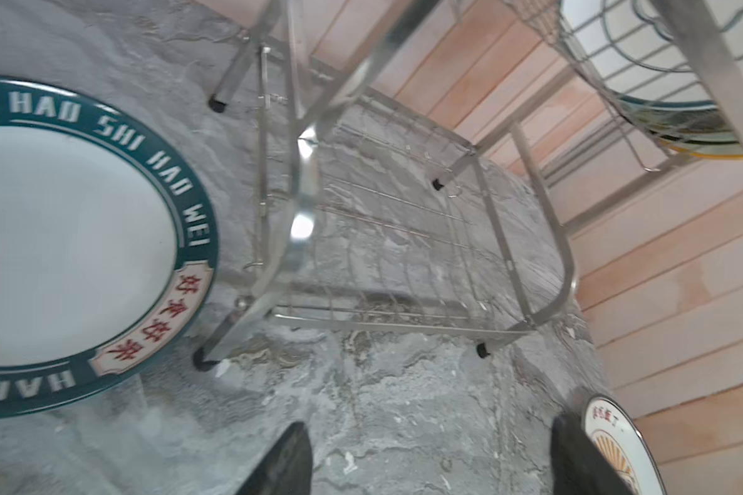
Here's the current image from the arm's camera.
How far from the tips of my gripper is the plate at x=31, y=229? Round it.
Approximately 30 cm
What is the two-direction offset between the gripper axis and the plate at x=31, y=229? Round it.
Left 24 cm, down 4 cm
